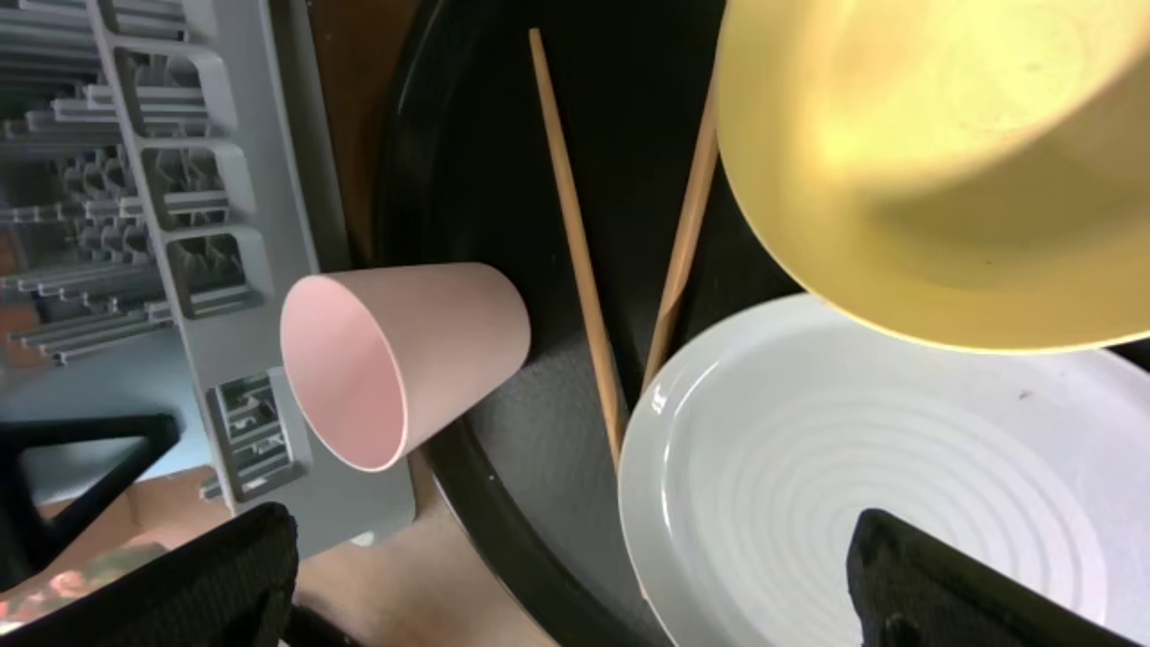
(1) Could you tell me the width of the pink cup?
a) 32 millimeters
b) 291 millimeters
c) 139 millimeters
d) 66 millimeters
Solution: d
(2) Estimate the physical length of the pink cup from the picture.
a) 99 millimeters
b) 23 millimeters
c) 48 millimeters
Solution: a
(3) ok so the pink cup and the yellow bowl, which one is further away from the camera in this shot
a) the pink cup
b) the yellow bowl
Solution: a
